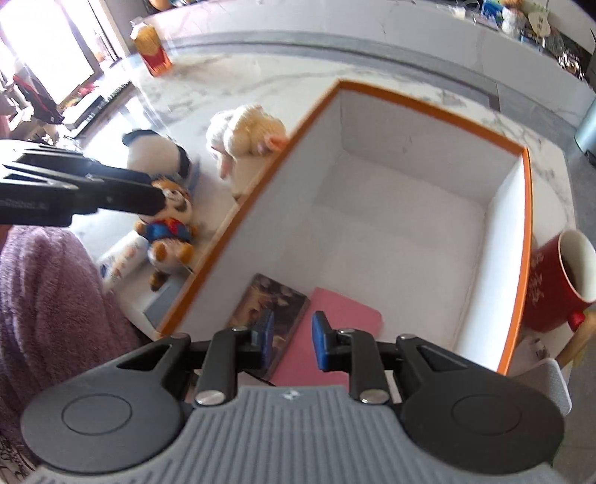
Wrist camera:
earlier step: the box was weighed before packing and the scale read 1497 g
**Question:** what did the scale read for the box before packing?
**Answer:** 1497 g

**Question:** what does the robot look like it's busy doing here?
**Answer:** it seems to be packing items from the table into the open box.

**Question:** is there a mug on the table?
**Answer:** yes, a red one

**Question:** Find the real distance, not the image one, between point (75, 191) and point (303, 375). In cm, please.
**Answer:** 21.2

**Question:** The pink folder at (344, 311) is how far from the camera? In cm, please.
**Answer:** 23.4

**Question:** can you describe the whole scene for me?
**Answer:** an open white box with an orange rim sits on a marble-look table, with a pink flat item and a dark picture-covered item inside it. plush toys lie to the left of the box, a red mug is on the right, and a purple fuzzy cloth is at the left edge. black gripper parts show at the bottom and on the left.

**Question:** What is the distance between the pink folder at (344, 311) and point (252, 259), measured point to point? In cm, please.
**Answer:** 9.2

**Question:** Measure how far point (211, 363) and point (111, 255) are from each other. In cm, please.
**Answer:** 32.6

